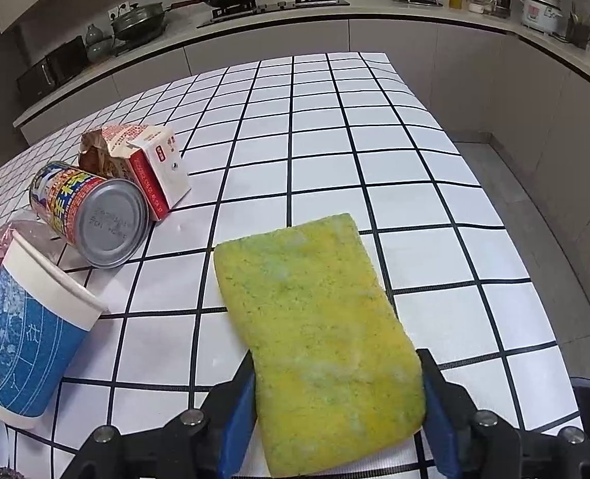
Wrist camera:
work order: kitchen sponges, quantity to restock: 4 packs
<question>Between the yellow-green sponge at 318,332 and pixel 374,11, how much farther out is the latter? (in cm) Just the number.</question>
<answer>102.4</answer>
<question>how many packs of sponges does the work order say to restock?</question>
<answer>4 packs</answer>
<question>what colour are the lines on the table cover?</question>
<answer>black</answer>
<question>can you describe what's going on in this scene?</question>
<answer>a gripper is holding a soft, spongy rectangular piece over a table with a grid-patterned cover. a tin can, a crumpled carton and a paper cup lie off to the left, and there's a kitchen counter with cookware in the background.</answer>
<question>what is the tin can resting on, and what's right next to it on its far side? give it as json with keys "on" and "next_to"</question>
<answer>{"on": "table", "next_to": "carton"}</answer>
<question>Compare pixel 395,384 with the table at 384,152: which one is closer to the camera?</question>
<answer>pixel 395,384</answer>
